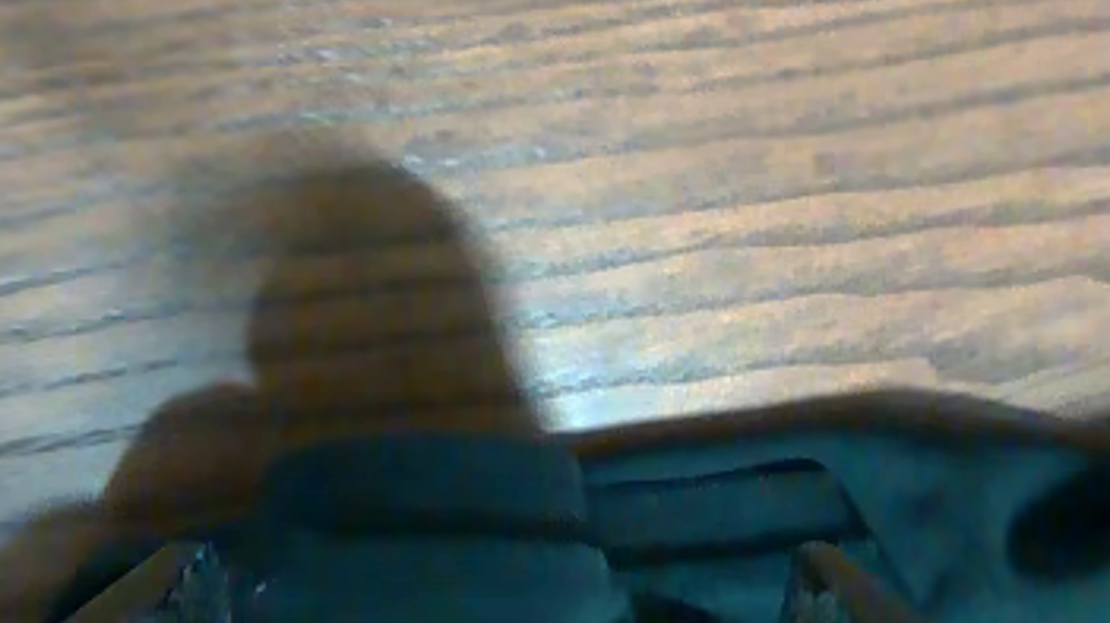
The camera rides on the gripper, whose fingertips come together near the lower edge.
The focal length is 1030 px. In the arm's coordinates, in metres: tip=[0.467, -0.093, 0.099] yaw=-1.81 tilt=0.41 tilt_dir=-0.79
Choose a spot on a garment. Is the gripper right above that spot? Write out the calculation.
Garment: pixel (871, 611)
Going straight down, the gripper lands at: (363, 345)
Gap right in the picture ~ 0.025 m
Gap up in the picture ~ 0.007 m (as if seen from straight overhead; perspective puts the point's pixel below the landing spot)
Picture right, in the arm's axes = (cos(yaw), sin(yaw)) = (cos(-1.81), sin(-1.81)) = (-0.237, -0.972)
Picture up, in the arm's axes = (-sin(yaw), cos(yaw)) = (0.972, -0.237)
Move = gap right * picture right + gap up * picture up = 0.025 * (-0.237, -0.972) + 0.007 * (0.972, -0.237) = (0.001, -0.026) m
Goal = tip + move = (0.467, -0.093) + (0.001, -0.026) = (0.468, -0.119) m
Distance to move = sqrt(0.001**2 + (-0.026)**2) = 0.026 m
Lined up (within 0.02 m)? 0.026 >= 0.02, so no
